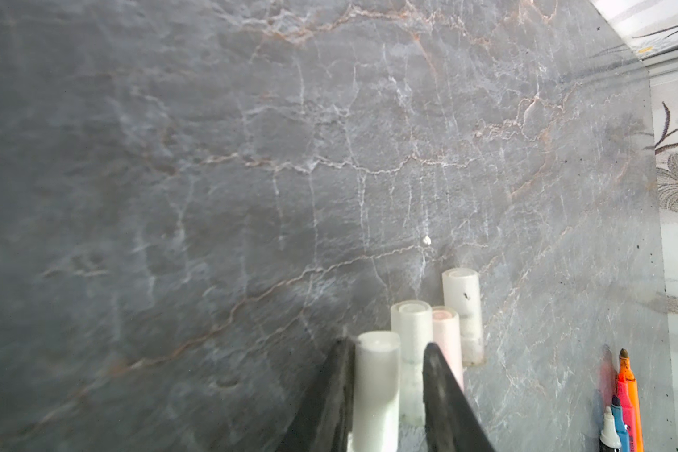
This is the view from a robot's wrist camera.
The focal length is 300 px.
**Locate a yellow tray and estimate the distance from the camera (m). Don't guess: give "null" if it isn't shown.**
null

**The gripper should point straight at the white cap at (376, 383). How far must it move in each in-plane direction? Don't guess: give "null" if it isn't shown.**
0.001 m left; 0.007 m down

